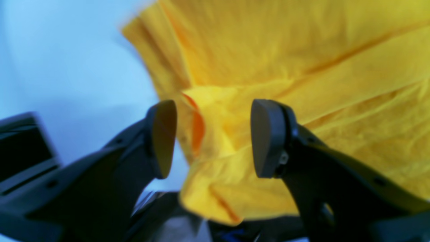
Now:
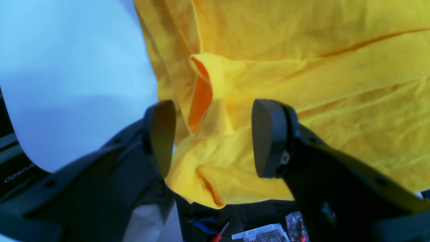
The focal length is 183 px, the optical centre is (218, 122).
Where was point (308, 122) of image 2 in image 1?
hidden
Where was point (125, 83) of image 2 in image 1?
[140, 110]
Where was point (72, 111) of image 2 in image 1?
[100, 137]
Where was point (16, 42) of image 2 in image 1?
[54, 83]
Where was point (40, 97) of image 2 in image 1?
[75, 127]
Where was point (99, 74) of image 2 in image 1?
[119, 104]
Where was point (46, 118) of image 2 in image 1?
[80, 144]
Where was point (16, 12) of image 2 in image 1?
[53, 60]
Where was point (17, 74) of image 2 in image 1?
[57, 109]
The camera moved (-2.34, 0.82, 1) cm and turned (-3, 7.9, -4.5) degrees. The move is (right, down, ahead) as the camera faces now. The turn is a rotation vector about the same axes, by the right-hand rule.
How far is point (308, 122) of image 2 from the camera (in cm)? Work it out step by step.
Match in image 1: hidden, so can't triangulate
Estimated depth ≈ 16.6 cm
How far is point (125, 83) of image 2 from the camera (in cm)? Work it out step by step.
Match in image 1: (140, 110)
Lens distortion: small
Without the rotation = (140, 110) rotated by (3, -7.9, 4.5) degrees = (109, 91)
Parallax in x = 109 - 125 = -16 px
Pixels from centre = 109 - 218 = -109 px
Depth = (focal length × move right - pixels from centre × move ahead) / parallax = (183 × (-2.34) - (-109) × 1) / (-16) = (-428.22 - (-109)) / (-16) = -319.22 / (-16) = 20.0 cm
